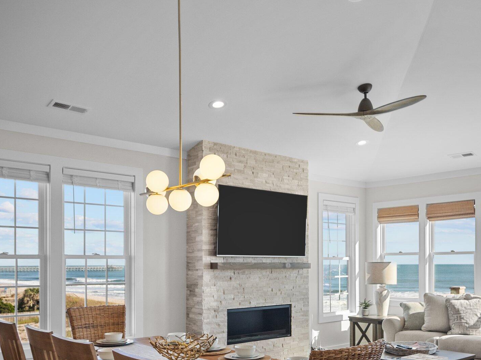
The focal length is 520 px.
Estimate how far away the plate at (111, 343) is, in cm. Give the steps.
Endpoints: (94, 343), (133, 341)
Real span: about 31.8 cm
Span in the image = sqrt((133 - 94)^2 + (343 - 341)^2) = 39 px
Distance = focal length * real span / span in the image = 520 * 31.8 / 39 = 424.0 cm
